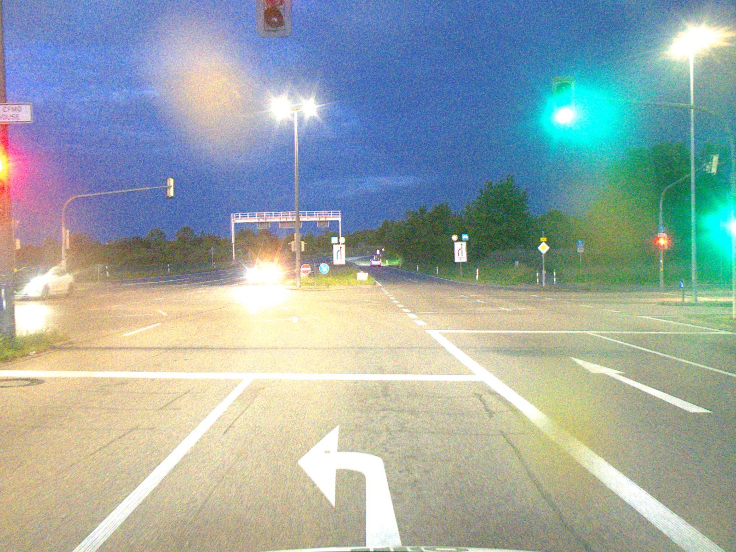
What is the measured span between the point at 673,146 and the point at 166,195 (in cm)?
4190

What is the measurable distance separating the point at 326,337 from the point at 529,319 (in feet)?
26.9

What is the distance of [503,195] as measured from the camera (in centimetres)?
7468

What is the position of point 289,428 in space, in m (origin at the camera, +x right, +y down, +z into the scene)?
(-0.77, 1.41, 7.22)

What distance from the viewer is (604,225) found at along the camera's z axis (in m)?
63.4

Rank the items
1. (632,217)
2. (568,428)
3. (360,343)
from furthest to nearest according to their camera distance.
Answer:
(632,217) > (360,343) > (568,428)

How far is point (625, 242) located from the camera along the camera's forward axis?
203ft

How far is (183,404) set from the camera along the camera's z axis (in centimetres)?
847

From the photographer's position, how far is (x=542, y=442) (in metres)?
6.67

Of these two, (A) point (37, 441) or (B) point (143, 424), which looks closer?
(A) point (37, 441)

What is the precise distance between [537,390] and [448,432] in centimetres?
284

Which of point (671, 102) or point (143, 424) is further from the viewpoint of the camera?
point (671, 102)

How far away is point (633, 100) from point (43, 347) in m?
16.7

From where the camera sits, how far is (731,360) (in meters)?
12.5

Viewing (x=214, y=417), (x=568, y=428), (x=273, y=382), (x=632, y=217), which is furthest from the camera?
(x=632, y=217)

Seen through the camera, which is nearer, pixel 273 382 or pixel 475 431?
pixel 475 431

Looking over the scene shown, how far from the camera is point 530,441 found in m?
6.76

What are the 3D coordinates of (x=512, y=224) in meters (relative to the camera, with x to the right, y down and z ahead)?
(14.51, -4.93, 74.48)

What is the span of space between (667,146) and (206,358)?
58213mm

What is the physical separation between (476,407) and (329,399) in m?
1.69

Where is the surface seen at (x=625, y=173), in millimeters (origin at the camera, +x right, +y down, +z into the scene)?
(21482, -8129, 61839)

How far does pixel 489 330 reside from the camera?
59.8ft

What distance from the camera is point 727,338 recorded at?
16439mm
